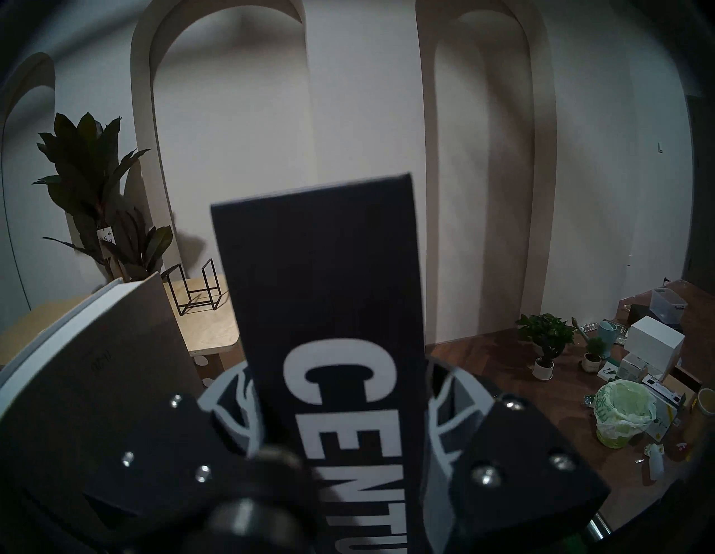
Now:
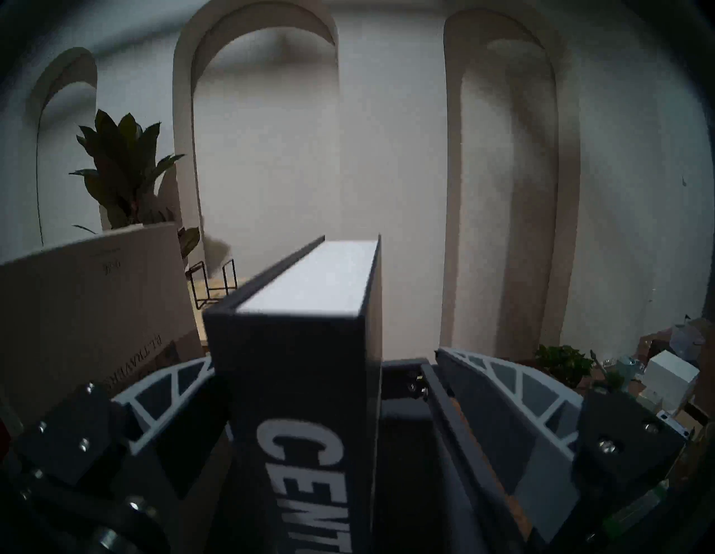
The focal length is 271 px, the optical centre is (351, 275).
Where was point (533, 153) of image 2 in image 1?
[508, 127]
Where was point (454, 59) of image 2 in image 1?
[426, 32]
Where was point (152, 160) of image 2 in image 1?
[114, 158]
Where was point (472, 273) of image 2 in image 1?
[453, 250]
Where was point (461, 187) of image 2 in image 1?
[438, 164]
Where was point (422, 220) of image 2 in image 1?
hidden
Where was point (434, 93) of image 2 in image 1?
[408, 69]
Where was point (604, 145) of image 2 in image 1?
[579, 116]
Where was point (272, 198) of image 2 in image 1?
[245, 187]
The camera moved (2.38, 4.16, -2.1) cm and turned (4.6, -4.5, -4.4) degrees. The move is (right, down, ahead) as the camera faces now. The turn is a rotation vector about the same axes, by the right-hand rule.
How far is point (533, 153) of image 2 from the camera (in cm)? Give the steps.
In image 1: (508, 127)
Lens distortion: too large to triangulate
Depth ≈ 141.8 cm
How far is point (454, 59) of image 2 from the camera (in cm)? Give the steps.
In image 1: (426, 32)
Lens distortion: too large to triangulate
Depth ≈ 128.3 cm
